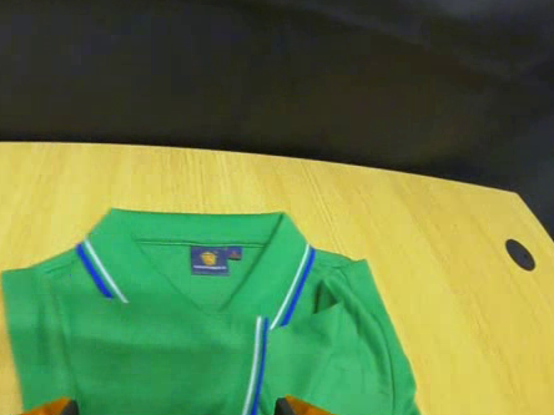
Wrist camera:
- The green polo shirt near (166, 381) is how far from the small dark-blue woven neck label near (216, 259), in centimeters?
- 11.1 centimeters or so.
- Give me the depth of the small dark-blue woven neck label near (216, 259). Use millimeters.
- Roughly 284 millimeters.
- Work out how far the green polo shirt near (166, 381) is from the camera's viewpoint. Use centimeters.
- Its depth is about 19.7 centimeters.
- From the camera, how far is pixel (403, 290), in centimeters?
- The camera is 31.7 centimeters from pixel (403, 290).
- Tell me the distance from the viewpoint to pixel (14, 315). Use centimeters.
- About 19.5 centimeters.
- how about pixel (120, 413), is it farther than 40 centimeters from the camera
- No
